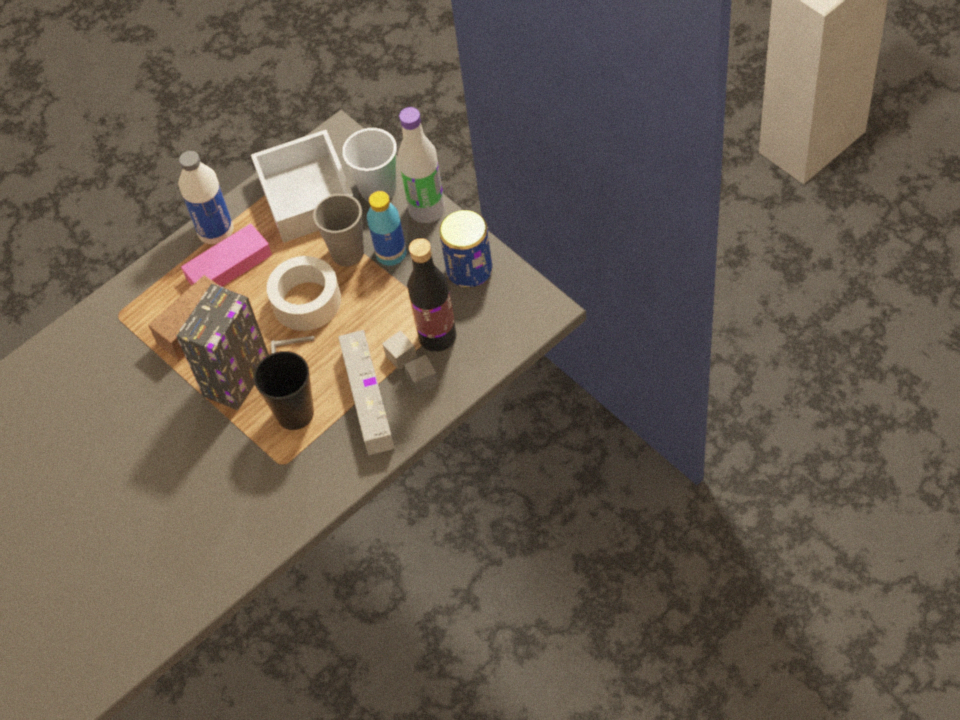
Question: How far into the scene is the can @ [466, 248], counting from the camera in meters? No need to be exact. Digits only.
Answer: 2.5

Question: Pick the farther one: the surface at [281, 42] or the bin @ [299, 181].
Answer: surface at [281, 42]

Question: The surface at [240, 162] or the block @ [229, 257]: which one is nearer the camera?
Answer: block @ [229, 257]

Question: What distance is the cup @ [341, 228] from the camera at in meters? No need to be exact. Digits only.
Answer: 2.6

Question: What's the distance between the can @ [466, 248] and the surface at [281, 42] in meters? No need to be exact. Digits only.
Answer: 1.9

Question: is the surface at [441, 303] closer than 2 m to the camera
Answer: No

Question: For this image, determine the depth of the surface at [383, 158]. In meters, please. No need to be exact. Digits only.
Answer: 2.7

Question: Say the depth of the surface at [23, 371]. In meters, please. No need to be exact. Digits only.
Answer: 2.6

